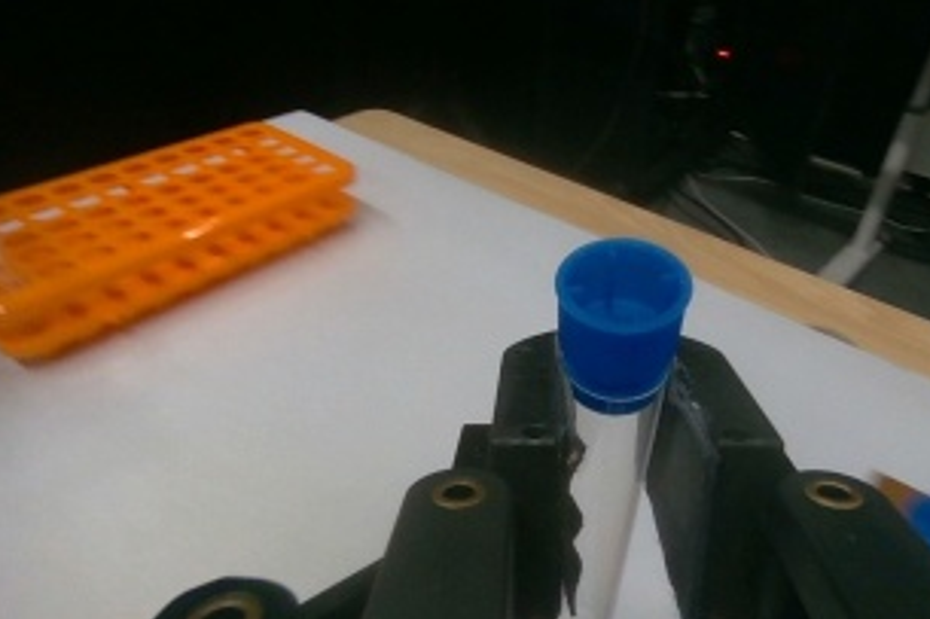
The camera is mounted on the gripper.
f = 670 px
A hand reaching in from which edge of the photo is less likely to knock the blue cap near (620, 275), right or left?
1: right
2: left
2
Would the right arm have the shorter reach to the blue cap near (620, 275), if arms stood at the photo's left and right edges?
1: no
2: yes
2
